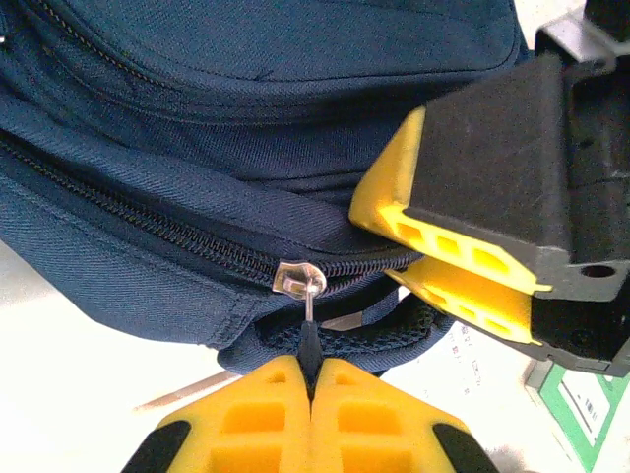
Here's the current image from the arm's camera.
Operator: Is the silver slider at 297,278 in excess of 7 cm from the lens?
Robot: Yes
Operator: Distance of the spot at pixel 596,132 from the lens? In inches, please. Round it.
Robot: 4 in or so.
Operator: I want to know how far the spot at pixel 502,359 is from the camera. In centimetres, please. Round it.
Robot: 28 cm from the camera.
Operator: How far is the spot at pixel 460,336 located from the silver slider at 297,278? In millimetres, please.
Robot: My estimate is 181 mm.
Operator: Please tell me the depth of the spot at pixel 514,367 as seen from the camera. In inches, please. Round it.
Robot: I'd estimate 11 in.
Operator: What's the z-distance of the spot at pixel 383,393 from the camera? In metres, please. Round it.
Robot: The depth is 0.07 m.
